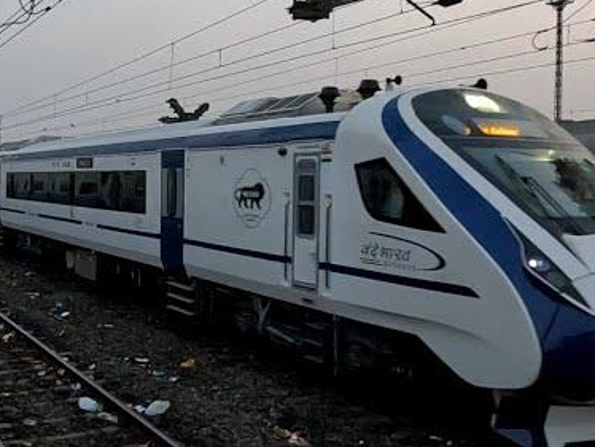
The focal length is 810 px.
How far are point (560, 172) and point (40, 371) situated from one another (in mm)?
5916

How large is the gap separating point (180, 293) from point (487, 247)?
235 inches

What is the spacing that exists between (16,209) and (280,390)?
13.1m

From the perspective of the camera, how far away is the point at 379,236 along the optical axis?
7.18m

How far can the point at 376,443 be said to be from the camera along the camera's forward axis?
6709mm

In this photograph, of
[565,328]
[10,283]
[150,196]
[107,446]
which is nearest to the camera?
[565,328]

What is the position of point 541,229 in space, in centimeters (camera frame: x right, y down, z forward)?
(178, 5, 603)

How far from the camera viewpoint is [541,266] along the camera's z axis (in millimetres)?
5838

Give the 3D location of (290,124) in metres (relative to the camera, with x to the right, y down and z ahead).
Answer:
(-0.08, -1.04, 8.61)

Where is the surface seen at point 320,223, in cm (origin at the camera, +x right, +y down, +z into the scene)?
(23, 0, 804)

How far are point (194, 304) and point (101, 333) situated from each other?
1410 mm

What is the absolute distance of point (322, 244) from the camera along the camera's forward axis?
314 inches

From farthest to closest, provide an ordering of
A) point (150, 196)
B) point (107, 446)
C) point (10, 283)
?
point (10, 283), point (150, 196), point (107, 446)

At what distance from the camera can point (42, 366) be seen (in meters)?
9.25

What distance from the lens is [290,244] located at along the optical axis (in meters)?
8.43

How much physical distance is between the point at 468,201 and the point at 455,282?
2.07ft

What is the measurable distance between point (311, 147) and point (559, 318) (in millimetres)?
3360

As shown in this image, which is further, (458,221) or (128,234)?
(128,234)

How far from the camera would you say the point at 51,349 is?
33.0 feet

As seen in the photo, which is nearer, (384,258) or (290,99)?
(384,258)

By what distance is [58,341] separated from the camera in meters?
10.6

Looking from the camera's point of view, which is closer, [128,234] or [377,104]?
[377,104]

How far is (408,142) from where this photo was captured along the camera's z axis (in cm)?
694
